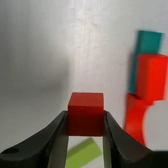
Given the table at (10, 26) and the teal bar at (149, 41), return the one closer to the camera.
table
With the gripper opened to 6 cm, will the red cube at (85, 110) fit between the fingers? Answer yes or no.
yes
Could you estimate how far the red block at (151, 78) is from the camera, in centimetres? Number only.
20.6
